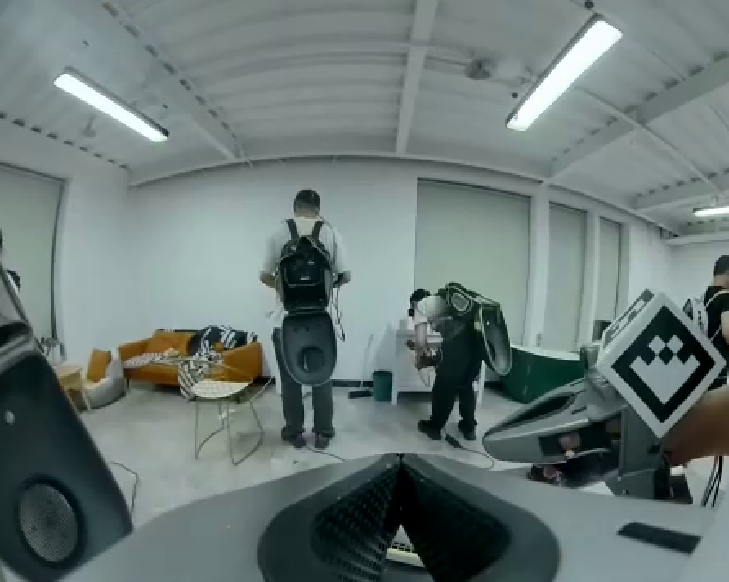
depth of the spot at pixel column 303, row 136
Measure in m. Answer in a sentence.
The distance from the camera to the spot at pixel column 303, row 136 is 2.79 metres.
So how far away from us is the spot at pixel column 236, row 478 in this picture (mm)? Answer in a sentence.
The distance between the lens and the spot at pixel column 236, row 478 is 1228 millimetres.
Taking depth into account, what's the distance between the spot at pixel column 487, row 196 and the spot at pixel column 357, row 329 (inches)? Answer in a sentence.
The spot at pixel column 487, row 196 and the spot at pixel column 357, row 329 sit about 95 inches from each other.
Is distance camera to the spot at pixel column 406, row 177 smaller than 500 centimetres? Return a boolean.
true
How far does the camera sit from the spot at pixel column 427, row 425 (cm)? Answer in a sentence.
The spot at pixel column 427, row 425 appears at a camera distance of 178 centimetres.
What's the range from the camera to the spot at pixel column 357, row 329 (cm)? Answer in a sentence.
The spot at pixel column 357, row 329 appears at a camera distance of 290 centimetres.
